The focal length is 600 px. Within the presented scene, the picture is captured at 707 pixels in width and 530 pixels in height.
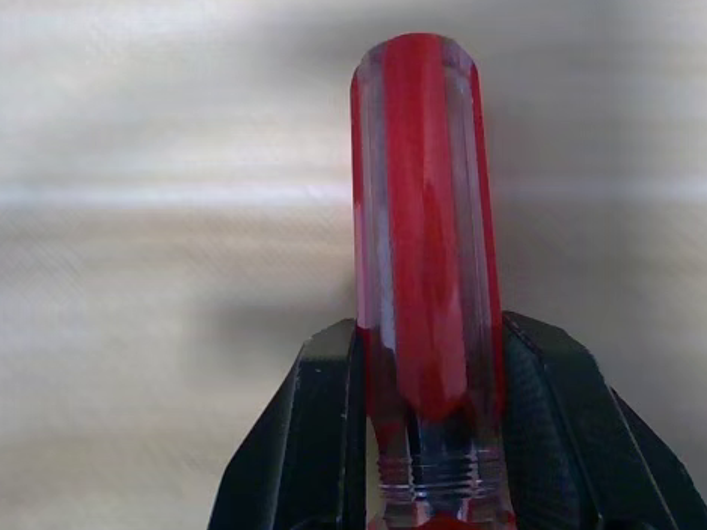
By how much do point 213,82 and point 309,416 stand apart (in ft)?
0.287

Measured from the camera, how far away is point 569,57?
0.410 ft

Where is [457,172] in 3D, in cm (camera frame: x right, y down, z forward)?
(1.6, -1.4, 9.1)

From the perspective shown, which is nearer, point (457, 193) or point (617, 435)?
point (617, 435)

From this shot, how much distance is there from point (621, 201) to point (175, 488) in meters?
0.102

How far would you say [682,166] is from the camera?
116 millimetres

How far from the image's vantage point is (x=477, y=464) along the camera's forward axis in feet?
0.273

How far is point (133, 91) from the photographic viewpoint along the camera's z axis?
133 millimetres

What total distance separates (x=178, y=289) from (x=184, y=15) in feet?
0.208

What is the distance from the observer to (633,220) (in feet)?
0.374

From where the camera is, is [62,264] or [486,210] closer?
[486,210]

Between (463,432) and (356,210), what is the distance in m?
0.039

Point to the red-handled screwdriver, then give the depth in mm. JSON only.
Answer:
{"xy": [422, 325], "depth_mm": 86}

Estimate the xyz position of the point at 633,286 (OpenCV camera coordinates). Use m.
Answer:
(0.053, 0.004, 0.110)

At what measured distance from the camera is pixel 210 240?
12.3 centimetres

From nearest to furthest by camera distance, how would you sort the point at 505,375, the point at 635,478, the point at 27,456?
the point at 635,478, the point at 505,375, the point at 27,456

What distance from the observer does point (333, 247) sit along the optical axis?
120 millimetres

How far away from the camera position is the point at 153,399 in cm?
11.5
